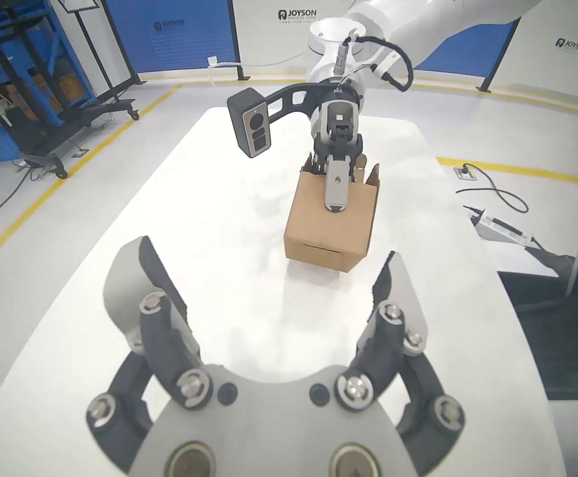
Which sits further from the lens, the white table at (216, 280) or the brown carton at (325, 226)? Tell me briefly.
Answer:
Farther: the white table
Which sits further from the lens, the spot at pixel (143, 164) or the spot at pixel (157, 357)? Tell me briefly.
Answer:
Farther: the spot at pixel (143, 164)
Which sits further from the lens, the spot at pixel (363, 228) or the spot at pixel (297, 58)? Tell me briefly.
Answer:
Farther: the spot at pixel (297, 58)
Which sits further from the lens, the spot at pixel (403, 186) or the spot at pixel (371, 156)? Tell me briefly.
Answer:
Farther: the spot at pixel (371, 156)
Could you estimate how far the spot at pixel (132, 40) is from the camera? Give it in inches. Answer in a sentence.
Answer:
I'd estimate 99.6 inches.
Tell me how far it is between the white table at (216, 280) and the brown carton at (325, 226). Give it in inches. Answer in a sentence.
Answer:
I get 6.3 inches.
